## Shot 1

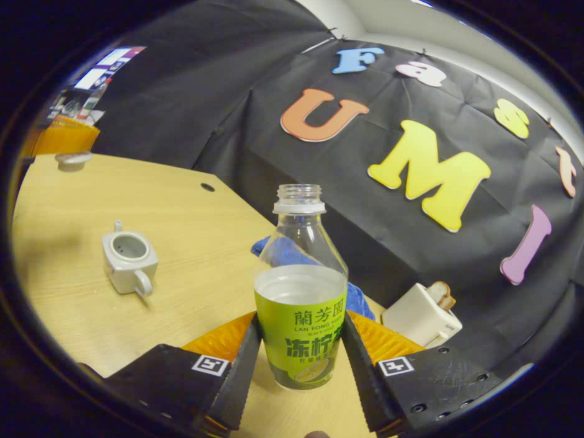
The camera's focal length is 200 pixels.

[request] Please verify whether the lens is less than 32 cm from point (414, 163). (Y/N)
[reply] N
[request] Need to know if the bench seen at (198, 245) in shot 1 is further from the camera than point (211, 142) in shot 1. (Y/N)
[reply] N
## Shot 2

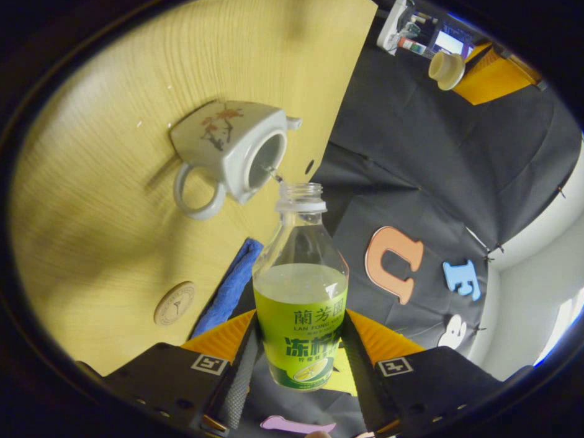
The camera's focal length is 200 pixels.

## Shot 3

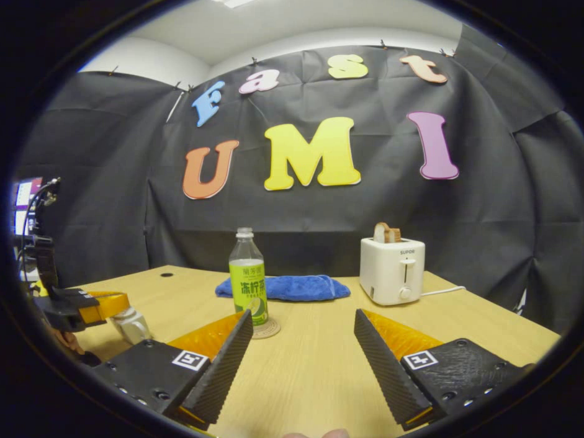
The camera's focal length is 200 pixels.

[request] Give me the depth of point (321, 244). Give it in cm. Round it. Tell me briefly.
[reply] It's roughly 66 cm from the lens.
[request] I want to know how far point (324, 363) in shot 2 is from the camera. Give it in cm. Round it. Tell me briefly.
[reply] Roughly 10 cm from the viewpoint.
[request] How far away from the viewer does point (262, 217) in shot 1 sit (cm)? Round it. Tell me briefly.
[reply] It's 72 cm away.
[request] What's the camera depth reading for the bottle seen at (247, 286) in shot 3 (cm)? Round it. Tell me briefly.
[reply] Around 31 cm.
